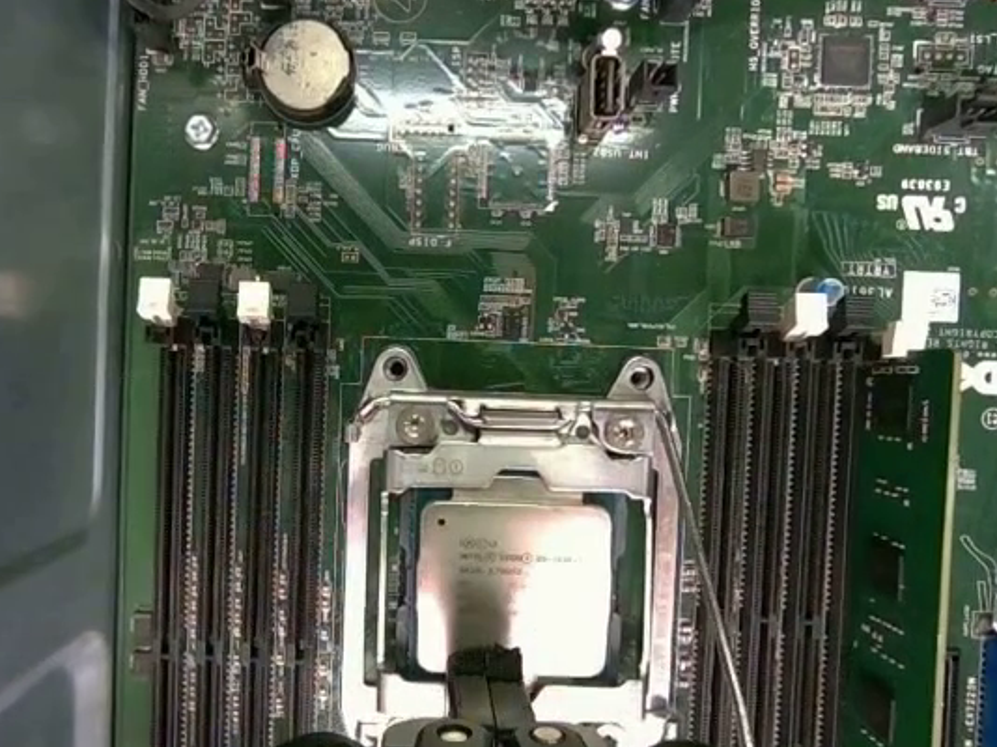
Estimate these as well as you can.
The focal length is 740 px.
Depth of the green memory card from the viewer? 5.9 inches
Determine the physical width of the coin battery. 0.9 inches
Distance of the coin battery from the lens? 6.4 inches
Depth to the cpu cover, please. 6.6 inches
